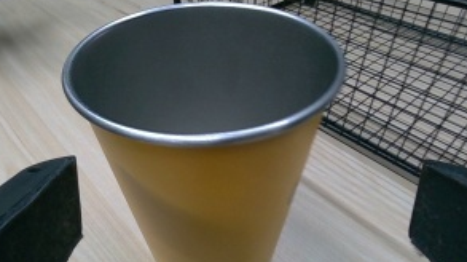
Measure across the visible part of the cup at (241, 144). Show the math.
Physical size ≈ 9.5 cm
Endpoints: (167, 7), (283, 221)
Size in pixels = √((283 − 167)² + (221 − 7)²) = 243 px
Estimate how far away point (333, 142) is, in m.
0.244
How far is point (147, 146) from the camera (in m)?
0.083
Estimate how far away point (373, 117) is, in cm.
26.0
